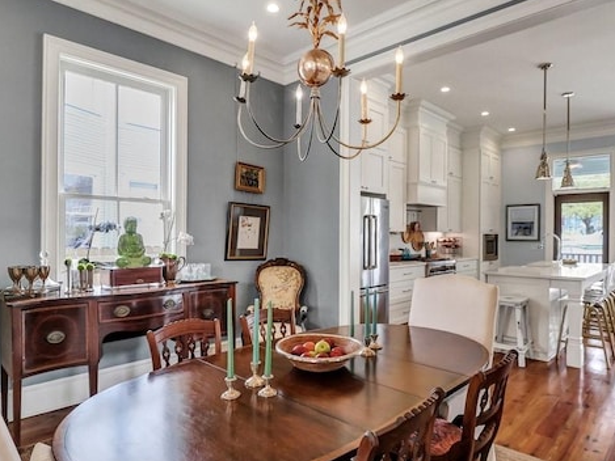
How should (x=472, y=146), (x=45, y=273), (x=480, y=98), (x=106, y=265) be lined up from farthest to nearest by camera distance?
(x=472, y=146), (x=480, y=98), (x=106, y=265), (x=45, y=273)

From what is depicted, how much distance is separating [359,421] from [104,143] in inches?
116

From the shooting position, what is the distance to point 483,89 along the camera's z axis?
497 cm

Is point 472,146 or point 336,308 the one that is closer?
point 336,308

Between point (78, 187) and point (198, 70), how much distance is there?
147 centimetres

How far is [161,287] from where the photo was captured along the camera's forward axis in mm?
2942

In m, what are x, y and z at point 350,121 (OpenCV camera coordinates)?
(0.41, -1.02, 3.72)

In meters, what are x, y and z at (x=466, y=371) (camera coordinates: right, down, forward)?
(0.64, 0.57, 1.58)

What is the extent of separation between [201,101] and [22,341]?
2324 millimetres

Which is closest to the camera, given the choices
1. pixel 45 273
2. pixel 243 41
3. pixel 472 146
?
pixel 45 273

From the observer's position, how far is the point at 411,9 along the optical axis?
312 centimetres

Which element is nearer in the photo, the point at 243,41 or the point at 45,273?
the point at 45,273

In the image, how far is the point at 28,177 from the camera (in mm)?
2805

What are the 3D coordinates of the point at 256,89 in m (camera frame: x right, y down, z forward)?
(-0.50, -1.41, 4.06)

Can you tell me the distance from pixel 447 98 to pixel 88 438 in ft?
17.9

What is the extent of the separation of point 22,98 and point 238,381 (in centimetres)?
252

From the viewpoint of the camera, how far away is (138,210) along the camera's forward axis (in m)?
3.39

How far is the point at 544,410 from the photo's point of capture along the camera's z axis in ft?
9.28

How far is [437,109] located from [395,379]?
16.8 feet

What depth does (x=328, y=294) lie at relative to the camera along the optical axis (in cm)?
387

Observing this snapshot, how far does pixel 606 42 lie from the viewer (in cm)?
365

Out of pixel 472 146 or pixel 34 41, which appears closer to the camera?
pixel 34 41

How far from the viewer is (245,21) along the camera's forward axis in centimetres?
342
